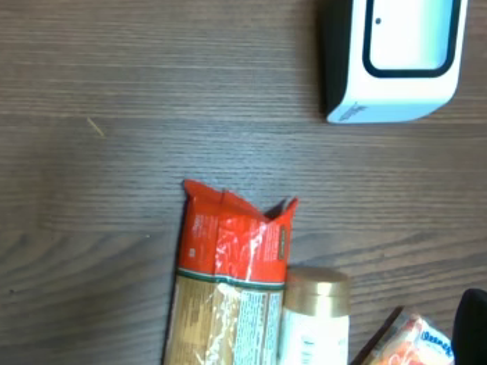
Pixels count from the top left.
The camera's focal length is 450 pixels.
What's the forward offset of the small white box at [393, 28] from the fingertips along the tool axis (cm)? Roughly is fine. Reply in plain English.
Counting only the direction the gripper points, the small white box at [393, 28] is ahead of the jaw tips by 26 centimetres.

